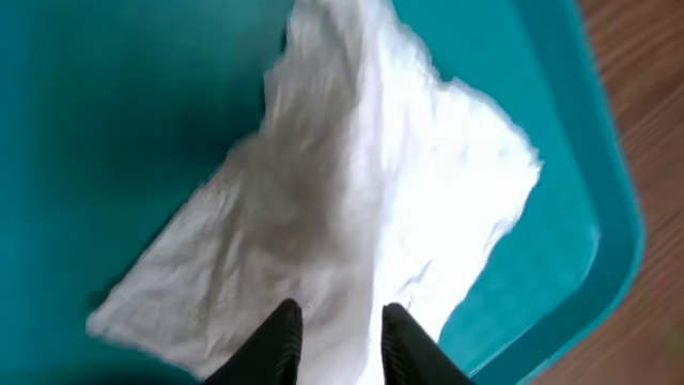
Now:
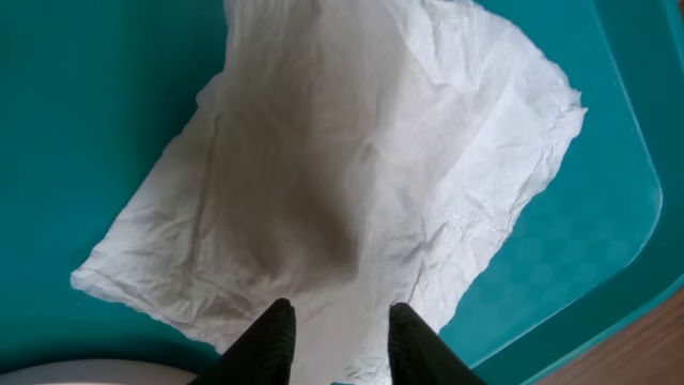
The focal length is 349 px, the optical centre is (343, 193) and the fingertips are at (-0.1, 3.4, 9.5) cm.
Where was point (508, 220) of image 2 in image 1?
[482, 255]
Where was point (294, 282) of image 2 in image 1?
[305, 317]
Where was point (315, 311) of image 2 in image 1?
[322, 350]
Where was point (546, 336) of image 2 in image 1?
[514, 356]
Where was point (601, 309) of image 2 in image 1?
[556, 329]
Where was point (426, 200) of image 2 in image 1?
[418, 241]
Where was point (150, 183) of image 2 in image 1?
[172, 227]
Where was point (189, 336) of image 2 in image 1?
[200, 374]
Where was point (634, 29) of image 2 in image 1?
[574, 104]
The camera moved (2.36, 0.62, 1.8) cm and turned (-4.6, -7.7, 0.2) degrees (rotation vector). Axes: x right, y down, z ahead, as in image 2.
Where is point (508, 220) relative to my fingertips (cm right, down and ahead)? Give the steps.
Match in image 1: (482, 255)
Lens distortion: small
Corrected for the turn = (482, 255) rotated by (4.6, 7.7, -0.2) degrees = (538, 229)
Parallax in x = 538 - 508 = 30 px
Pixels from centre = 538 - 343 = 195 px
Depth = (focal length · move right - pixels from centre · move ahead) / parallax = (349 · 2.36 - 195 · 1.8) / 30 = (823.64 - 351) / 30 = 472.64 / 30 = 15.8 cm
Right of the camera = (x - centre x) · depth / focal length = (508 - 343) · 15.8 / 349 = 7.5 cm
Down from the camera = (y - centre y) · depth / focal length = (220 - 193) · 15.8 / 349 = 1.2 cm
Offset = (right, down, depth) - fingertips = (7.5, 1.2, 15.8) - (-0.1, 3.4, 9.5) = (7.6, -2.2, 6.3) cm
Would the fingertips close on that exact spot? no
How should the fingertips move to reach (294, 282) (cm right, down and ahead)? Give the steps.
Match in image 1: (305, 317)
Lens distortion: small
Corrected for the turn = (305, 317) rotated by (4.6, 7.7, -0.2) degrees = (353, 286)
Parallax in x = 353 - 294 = 59 px
Pixels from centre = 353 - 343 = 10 px
Depth = (focal length · move right - pixels from centre · move ahead) / parallax = (349 · 2.36 - 10 · 1.8) / 59 = (823.64 - 18) / 59 = 805.64 / 59 = 13.7 cm
Right of the camera = (x - centre x) · depth / focal length = (294 - 343) · 13.7 / 349 = -1.9 cm
Down from the camera = (y - centre y) · depth / focal length = (282 - 193) · 13.7 / 349 = 3.5 cm
Offset = (right, down, depth) - fingertips = (-1.9, 3.5, 13.7) - (-0.1, 3.4, 9.5) = (-1.8, 0.1, 4.2) cm
Would the fingertips close on that exact spot? no
